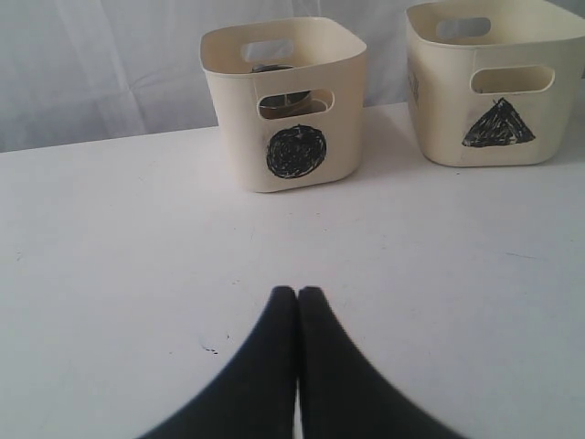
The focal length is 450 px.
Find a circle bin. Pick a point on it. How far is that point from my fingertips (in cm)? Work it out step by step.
Where the fingertips would meet: at (297, 319), depth: about 12.0 cm
Circle bin: at (281, 150), depth: about 48.6 cm
Forward = object depth - fingertip depth = 48.6 - 12.0 = 36.6 cm
Right of the fingertips: about -1.2 cm
Down from the fingertips: about -8.5 cm
Distance = sqrt(forward^2 + right^2 + down^2) = sqrt(36.6^2 + (-1.2)^2 + (-8.5)^2) = 37.6 cm
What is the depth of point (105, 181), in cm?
59.2
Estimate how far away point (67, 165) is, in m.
0.646
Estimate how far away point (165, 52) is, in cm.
72.1
